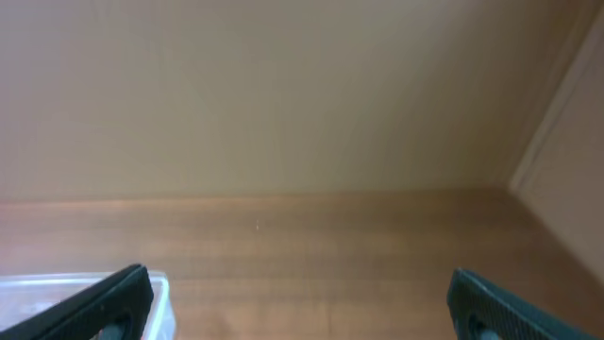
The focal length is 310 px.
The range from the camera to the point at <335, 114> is 62.2 cm.
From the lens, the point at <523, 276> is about 53.6 cm away.
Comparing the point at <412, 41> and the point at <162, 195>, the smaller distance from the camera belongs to the point at <412, 41>.
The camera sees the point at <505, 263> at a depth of 55.7 cm.
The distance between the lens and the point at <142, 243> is 60.1 cm.
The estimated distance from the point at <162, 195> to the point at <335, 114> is 44.1 cm.
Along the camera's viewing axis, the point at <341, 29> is 53.3 cm out.
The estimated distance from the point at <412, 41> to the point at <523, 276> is 46.2 cm.
